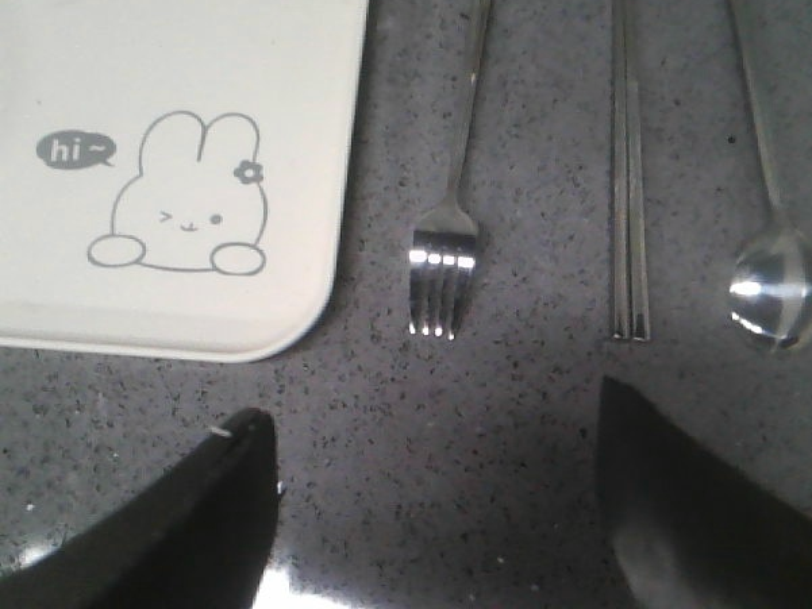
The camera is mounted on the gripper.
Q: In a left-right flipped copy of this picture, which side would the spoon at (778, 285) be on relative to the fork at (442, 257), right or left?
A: left
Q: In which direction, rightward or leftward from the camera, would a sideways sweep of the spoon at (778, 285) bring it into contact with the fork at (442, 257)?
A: leftward
